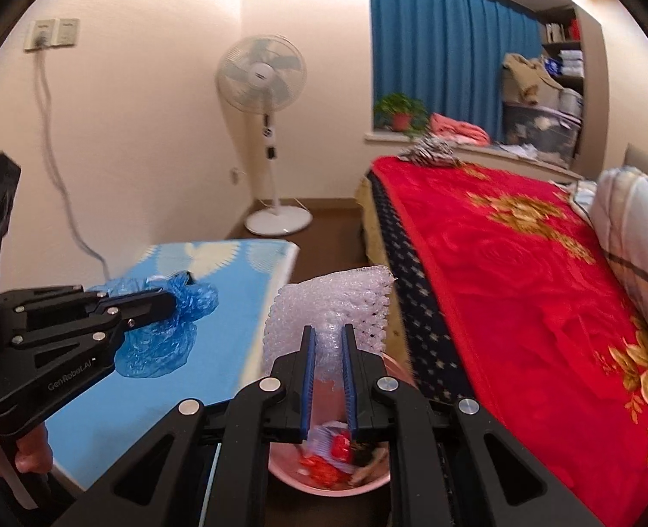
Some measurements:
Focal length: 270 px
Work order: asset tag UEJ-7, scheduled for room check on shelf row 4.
1. distance from camera to the pink bin located at column 327, row 482? Reply in plain English.
About 39.8 centimeters.
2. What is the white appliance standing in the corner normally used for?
It is a fan, used to move air and keep people cool.
3. How far into the scene is the surface at column 432, row 183, counting from the camera? Reply in plain English.
Approximately 71.6 centimeters.
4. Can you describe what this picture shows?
A black gripper holds a piece of bubble wrap above a pink bin in a bedroom, with a red-covered bed on the right and a blue table and a standing fan on the left.
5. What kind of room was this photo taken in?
It looks like a bedroom.
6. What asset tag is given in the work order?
UEJ-7
